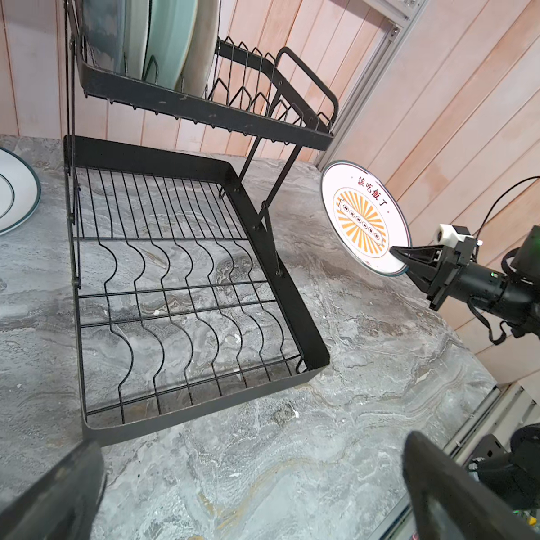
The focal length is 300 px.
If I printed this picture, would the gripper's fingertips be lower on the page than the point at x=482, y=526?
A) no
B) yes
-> A) no
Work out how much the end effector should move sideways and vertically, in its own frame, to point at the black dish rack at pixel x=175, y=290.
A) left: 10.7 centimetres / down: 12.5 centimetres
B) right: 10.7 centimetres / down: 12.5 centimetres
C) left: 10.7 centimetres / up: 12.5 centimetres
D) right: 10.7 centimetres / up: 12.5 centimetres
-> A) left: 10.7 centimetres / down: 12.5 centimetres
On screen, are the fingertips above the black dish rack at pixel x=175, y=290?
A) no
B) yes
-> A) no
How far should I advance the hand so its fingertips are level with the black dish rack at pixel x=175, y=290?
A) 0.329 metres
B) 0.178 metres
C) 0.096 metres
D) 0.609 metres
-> A) 0.329 metres
